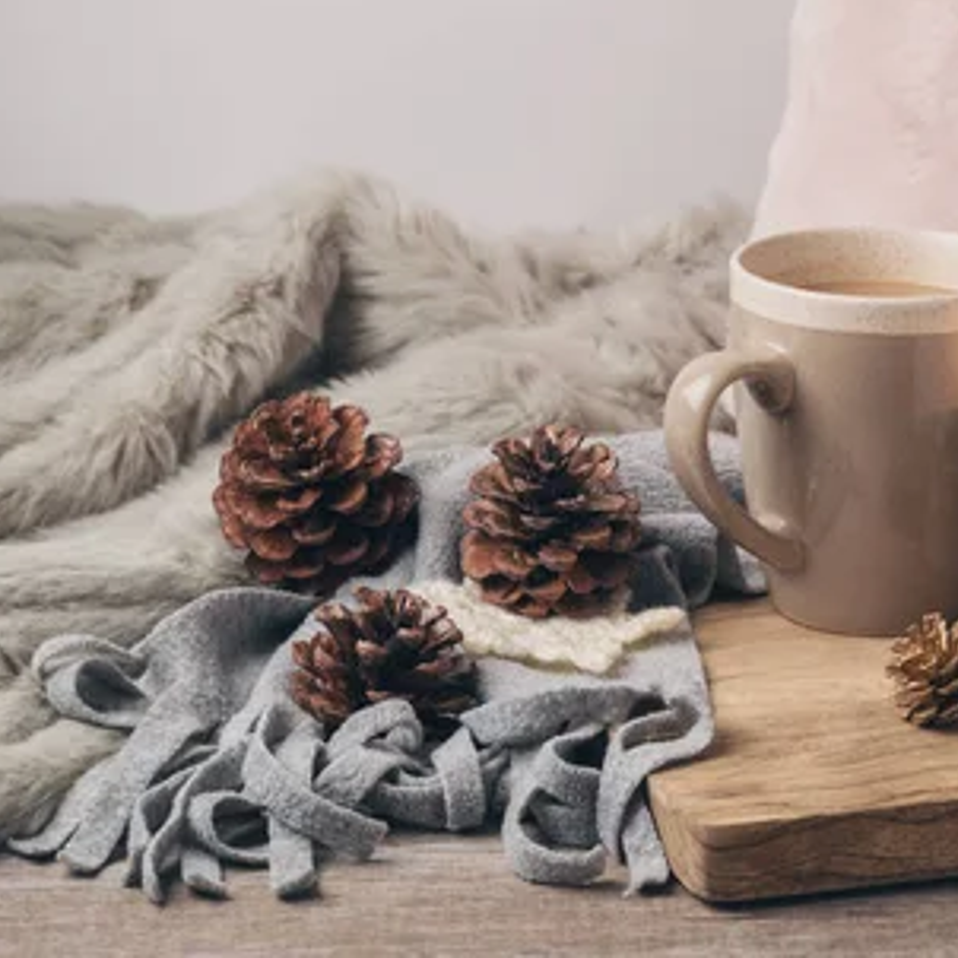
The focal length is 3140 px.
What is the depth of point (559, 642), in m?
0.92
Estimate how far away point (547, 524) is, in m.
0.95
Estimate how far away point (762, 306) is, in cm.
92.4
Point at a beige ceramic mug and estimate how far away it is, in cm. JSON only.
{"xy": [864, 420], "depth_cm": 91.6}
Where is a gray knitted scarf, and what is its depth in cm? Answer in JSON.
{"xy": [382, 759], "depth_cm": 86.4}
